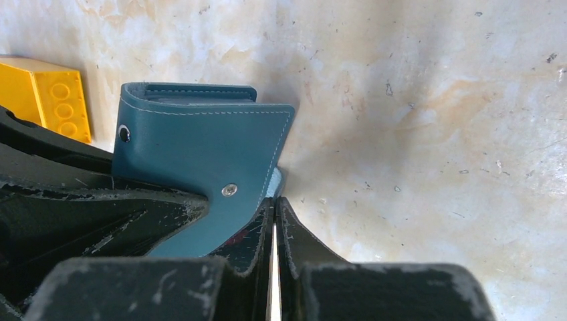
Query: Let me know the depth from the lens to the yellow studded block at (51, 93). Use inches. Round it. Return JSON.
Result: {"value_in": 9}
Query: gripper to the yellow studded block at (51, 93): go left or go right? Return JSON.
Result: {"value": "left"}
